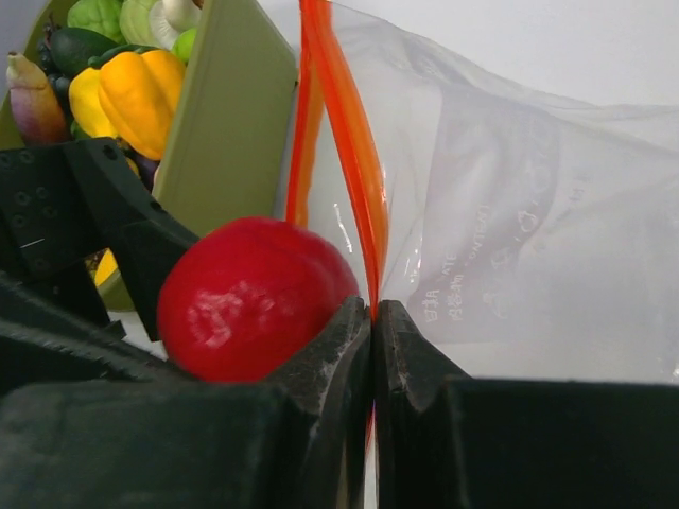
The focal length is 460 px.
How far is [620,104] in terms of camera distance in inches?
14.25

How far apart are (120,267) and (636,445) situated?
0.230 metres

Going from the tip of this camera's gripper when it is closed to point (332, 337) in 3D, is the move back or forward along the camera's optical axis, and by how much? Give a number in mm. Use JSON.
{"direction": "back", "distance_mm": 40}

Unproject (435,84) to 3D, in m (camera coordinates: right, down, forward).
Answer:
(0.094, -0.166, 0.438)

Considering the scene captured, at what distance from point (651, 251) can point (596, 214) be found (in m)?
0.049

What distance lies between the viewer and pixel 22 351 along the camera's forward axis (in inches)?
5.66

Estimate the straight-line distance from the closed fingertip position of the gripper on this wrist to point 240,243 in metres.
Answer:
0.050

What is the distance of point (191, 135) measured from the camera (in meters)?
0.365

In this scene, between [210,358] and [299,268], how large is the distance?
0.129 feet

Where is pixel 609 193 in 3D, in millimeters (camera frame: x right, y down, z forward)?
(216, -49, 346)

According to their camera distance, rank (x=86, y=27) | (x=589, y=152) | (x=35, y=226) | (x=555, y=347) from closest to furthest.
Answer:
(x=35, y=226), (x=555, y=347), (x=589, y=152), (x=86, y=27)

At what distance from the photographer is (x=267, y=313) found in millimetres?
146

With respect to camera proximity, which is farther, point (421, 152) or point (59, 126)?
point (59, 126)

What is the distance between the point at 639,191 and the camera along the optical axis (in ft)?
1.099

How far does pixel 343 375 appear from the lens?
85 millimetres

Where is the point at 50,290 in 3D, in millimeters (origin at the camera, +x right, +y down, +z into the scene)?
(-120, 15, 201)

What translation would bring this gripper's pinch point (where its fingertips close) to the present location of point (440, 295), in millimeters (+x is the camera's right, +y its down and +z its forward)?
(72, 16, 221)

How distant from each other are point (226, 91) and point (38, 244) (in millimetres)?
256

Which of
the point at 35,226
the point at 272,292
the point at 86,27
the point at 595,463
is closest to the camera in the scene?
the point at 595,463

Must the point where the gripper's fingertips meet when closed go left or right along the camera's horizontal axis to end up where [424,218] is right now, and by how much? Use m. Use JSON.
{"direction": "right", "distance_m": 0.062}

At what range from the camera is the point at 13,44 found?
0.528 m

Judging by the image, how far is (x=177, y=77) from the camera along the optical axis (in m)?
0.395

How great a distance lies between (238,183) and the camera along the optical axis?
0.428 metres

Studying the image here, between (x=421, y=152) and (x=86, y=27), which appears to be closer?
(x=421, y=152)

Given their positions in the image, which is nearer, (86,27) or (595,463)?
(595,463)

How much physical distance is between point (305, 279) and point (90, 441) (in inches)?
4.67

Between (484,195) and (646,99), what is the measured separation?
15.4cm
